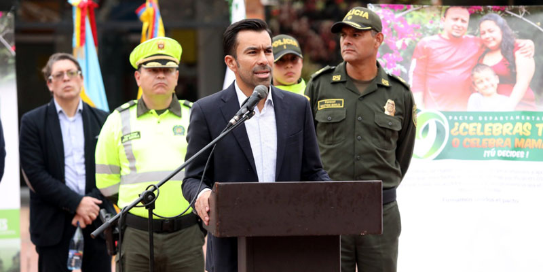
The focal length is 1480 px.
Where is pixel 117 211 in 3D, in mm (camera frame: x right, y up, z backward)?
(-1400, -683, -13453)

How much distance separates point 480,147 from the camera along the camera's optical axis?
12.2 meters

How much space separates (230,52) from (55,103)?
14.1 ft

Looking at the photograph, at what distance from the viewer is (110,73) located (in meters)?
29.4

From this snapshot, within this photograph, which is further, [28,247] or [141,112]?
[28,247]

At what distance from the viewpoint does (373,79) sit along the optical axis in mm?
10273

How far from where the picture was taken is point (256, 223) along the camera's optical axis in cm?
631

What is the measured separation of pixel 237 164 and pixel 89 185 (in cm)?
427

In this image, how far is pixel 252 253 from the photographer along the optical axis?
665 cm

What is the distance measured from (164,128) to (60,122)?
1617 mm

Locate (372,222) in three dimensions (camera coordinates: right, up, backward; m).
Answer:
(0.45, -0.38, -6.54)

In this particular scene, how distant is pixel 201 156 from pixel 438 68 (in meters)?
5.10

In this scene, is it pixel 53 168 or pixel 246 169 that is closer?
pixel 246 169

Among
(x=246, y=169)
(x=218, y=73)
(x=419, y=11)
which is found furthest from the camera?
(x=218, y=73)

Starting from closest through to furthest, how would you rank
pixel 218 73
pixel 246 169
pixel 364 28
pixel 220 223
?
pixel 220 223
pixel 246 169
pixel 364 28
pixel 218 73

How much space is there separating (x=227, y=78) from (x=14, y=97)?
12.8 ft

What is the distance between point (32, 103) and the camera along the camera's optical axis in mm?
29453

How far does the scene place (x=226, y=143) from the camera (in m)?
7.46

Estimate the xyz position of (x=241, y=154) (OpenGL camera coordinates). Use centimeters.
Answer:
(-15, -9, -746)

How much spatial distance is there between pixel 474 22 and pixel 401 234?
185 cm

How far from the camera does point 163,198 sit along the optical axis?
32.6ft

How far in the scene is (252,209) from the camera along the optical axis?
6.29m

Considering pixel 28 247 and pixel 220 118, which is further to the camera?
pixel 28 247
